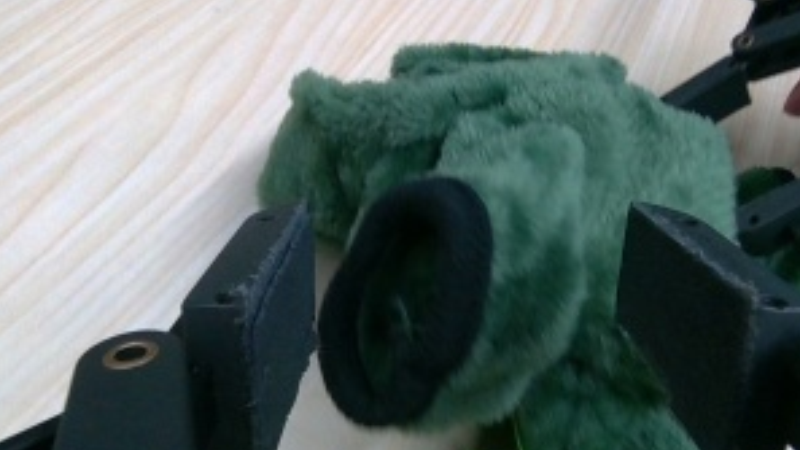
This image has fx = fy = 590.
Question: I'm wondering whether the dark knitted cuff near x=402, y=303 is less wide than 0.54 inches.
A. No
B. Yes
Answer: A

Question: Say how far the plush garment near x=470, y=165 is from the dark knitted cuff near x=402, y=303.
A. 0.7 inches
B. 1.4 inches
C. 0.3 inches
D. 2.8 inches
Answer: B

